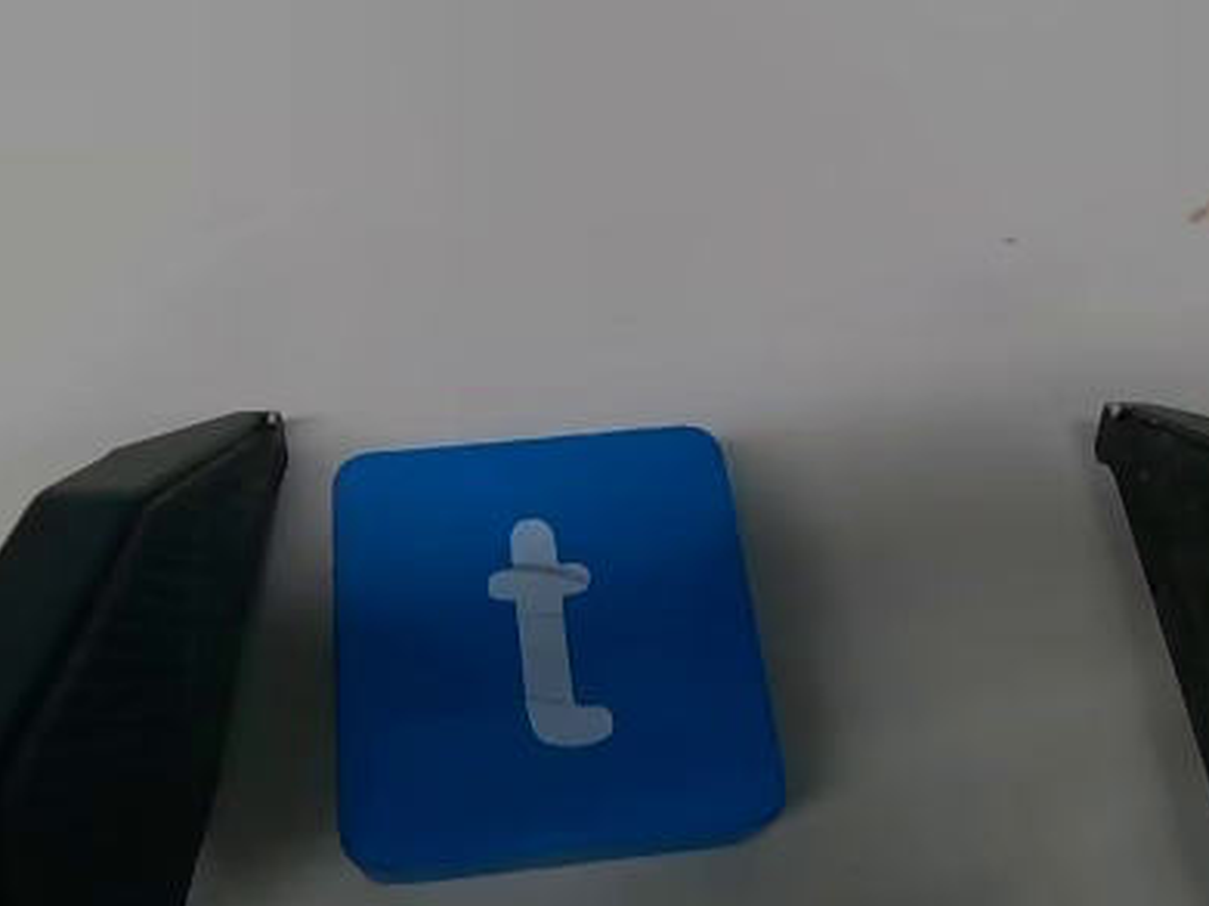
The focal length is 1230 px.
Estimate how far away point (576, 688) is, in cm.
8.8
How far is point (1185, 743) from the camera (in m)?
0.096
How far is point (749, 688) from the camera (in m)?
0.089
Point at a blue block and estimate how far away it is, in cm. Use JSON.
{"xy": [548, 675], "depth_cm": 8.8}
